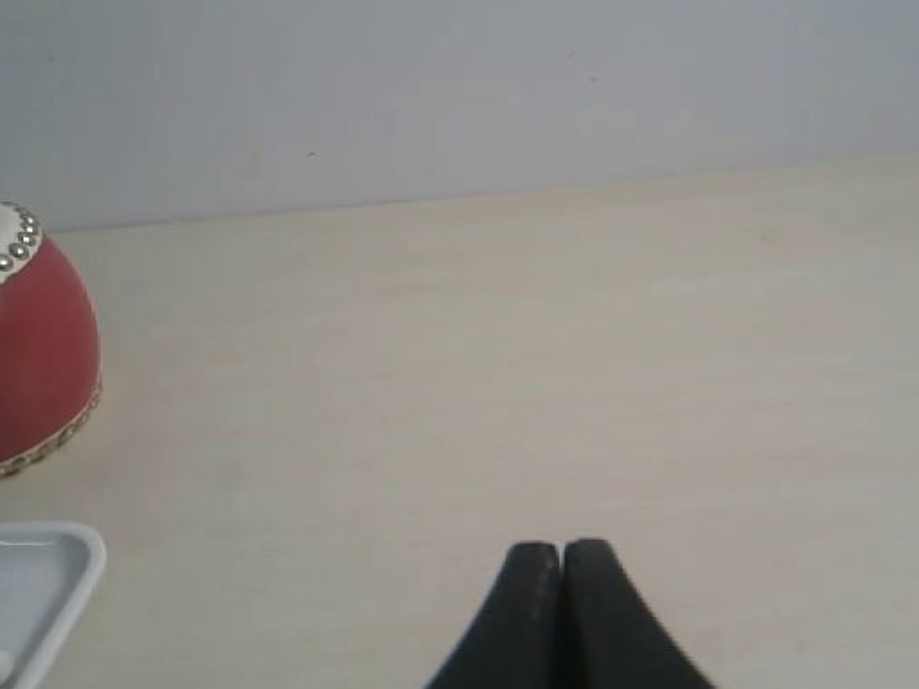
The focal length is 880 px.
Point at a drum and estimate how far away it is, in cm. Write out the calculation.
Pixel: (36, 333)
Endpoints: (37, 220), (37, 461)
Size in the image = 461 − 220 = 241 px
Physical size ≈ 12.0 cm
Distance = focal length × physical size ÷ size in the image = 880 × 12.0 ÷ 241 = 43.8 cm
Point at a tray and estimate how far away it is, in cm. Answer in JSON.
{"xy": [36, 567], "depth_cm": 37.7}
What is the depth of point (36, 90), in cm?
62.8
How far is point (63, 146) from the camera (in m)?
0.653
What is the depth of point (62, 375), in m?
0.440
